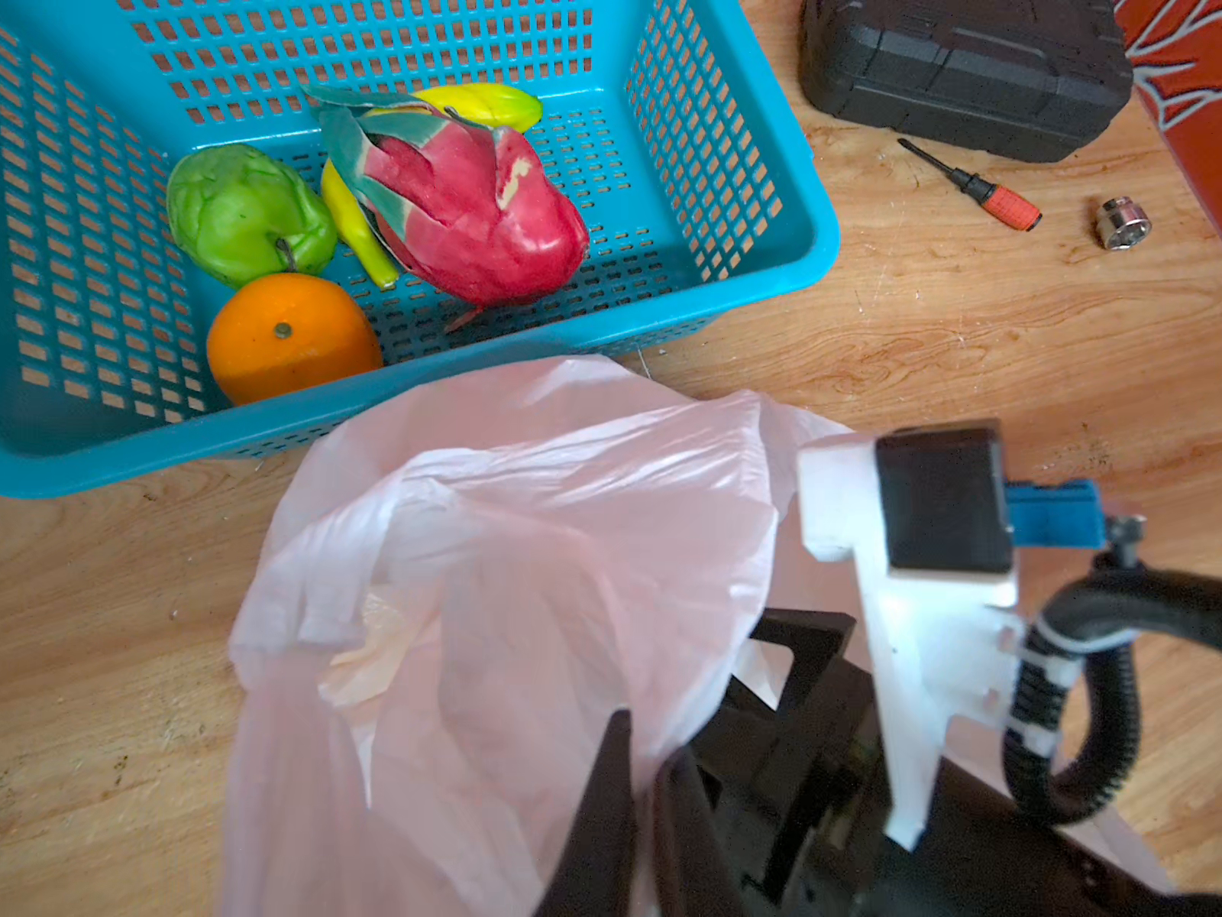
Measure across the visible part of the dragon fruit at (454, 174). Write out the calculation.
Actual span ~ 8.5 cm
Endpoints: (378, 229), (516, 130)
Span in pixels = sqrt((516 - 378)**2 + (229 - 130)**2) = 170 px
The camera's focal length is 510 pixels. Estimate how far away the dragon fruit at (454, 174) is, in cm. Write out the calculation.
Distance from the camera = focal length * actual span / span in pixels = 510 * 8.5 / 170 = 25.5 cm
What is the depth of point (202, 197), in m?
0.239
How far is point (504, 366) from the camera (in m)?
0.191
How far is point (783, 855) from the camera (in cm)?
11.6
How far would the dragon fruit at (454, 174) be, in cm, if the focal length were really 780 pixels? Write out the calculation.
Distance from the camera = focal length * actual span / span in pixels = 780 * 8.5 / 170 = 39.0 cm
